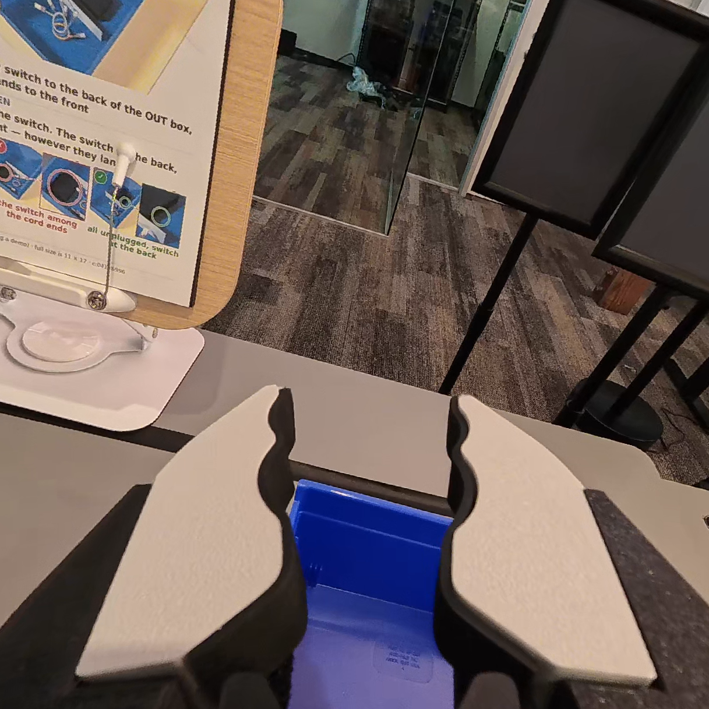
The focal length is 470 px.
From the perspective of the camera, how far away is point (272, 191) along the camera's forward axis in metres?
2.955

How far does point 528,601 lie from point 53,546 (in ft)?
1.168

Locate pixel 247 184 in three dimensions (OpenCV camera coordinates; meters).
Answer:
(-0.066, -0.100, 0.320)

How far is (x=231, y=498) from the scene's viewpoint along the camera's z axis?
8.4 centimetres

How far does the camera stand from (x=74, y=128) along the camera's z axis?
31.0 centimetres

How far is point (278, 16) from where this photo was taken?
0.299 meters

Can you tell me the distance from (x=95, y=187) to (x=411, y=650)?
1.214ft

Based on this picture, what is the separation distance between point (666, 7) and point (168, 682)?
944 mm

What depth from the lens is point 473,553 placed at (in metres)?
0.072

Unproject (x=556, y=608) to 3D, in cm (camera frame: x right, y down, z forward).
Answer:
(3.0, 3.8, 6.2)

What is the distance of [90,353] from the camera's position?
45.9cm

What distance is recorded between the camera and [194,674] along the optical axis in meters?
0.055

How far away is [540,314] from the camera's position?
2541 millimetres

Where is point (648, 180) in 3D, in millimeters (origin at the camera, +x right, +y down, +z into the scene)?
(367, -206, 615)

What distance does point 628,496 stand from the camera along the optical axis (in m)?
0.499
